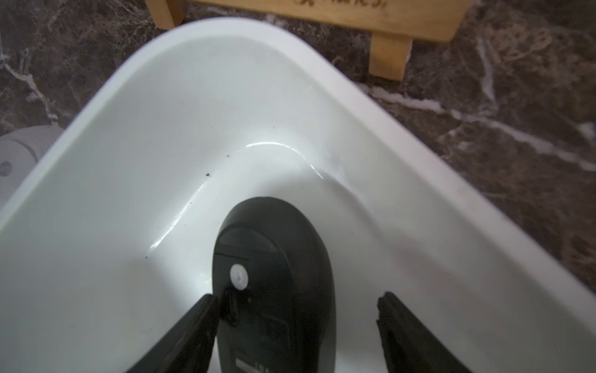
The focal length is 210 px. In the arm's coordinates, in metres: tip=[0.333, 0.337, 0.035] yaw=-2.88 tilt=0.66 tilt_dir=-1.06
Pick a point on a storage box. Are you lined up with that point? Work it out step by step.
Storage box: at (128, 155)
Going straight down, the gripper lands at: (296, 306)
Error right in the picture: about -0.066 m
Error up in the picture: about 0.061 m
Picture right, in the arm's axes = (cos(yaw), sin(yaw)) = (cos(-2.88), sin(-2.88)) = (-0.966, -0.259)
Picture up, in the arm's axes = (-sin(yaw), cos(yaw)) = (0.259, -0.966)
Move = error right * picture right + error up * picture up = -0.066 * (-0.966, -0.259) + 0.061 * (0.259, -0.966) = (0.080, -0.042) m
Target = tip + move = (0.333, 0.337) + (0.080, -0.042) = (0.413, 0.295) m
Length of the move = sqrt(0.080^2 + (-0.042)^2) = 0.090 m
Lined up (within 0.02 m)? 0.090 >= 0.02, so no
